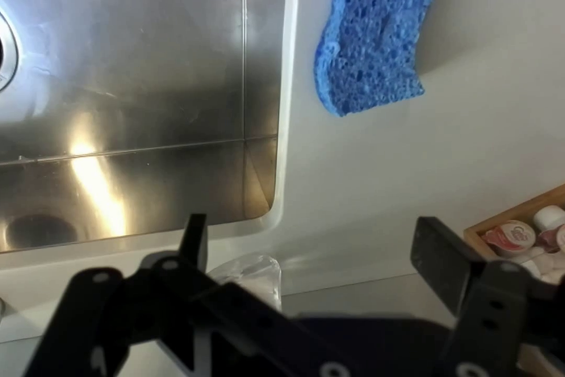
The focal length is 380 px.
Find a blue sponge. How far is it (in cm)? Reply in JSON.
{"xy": [365, 53], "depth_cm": 23.7}
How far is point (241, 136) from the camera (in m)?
0.479
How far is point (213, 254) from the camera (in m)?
0.356
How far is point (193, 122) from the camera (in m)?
0.455
